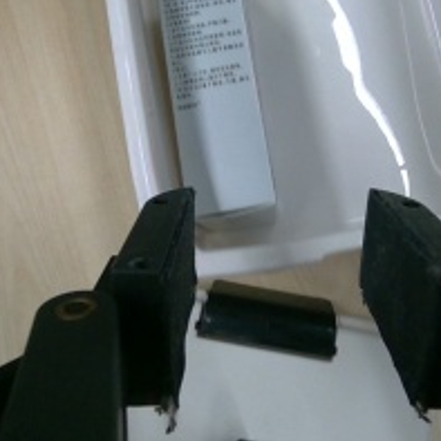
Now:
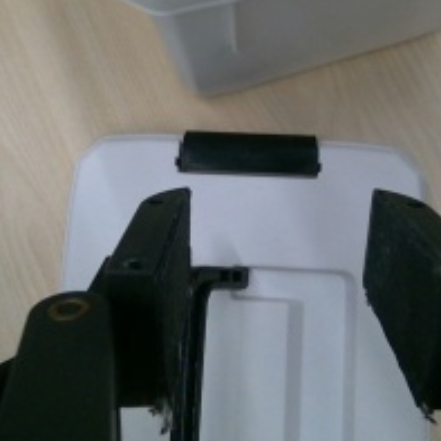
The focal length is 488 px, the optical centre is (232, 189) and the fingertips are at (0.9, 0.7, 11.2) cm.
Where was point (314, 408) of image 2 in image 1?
out of view
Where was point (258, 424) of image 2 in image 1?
out of view
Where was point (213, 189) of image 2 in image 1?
[229, 357]
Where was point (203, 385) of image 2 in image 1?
out of view
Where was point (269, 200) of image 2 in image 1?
[283, 376]
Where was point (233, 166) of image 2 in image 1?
[252, 339]
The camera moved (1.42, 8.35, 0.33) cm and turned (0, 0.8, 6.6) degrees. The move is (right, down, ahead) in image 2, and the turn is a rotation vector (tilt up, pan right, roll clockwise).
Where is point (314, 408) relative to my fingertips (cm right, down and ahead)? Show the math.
Same point in image 1: out of view, so can't triangulate
Depth ≈ 22.5 cm
Right of the camera = (x - centre x) × depth / focal length = (314 - 232) × 22.5 / 488 = 3.8 cm
Down from the camera = (y - centre y) × depth / focal length = (408 - 189) × 22.5 / 488 = 10.1 cm
Offset = (right, down, depth) - fingertips = (3.8, 10.1, 22.5) - (0.9, 0.7, 11.2) = (2.9, 9.4, 11.3) cm
Between the fingers? no
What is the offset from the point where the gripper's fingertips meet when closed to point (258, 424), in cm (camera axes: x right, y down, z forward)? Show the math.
Same point in image 1: out of view, so can't triangulate
Depth ≈ 22.3 cm
Right of the camera = (x - centre x) × depth / focal length = (258 - 232) × 22.3 / 488 = 1.2 cm
Down from the camera = (y - centre y) × depth / focal length = (424 - 189) × 22.3 / 488 = 10.7 cm
Offset = (right, down, depth) - fingertips = (1.2, 10.7, 22.3) - (0.9, 0.7, 11.2) = (0.3, 10.0, 11.1) cm
Between the fingers? no
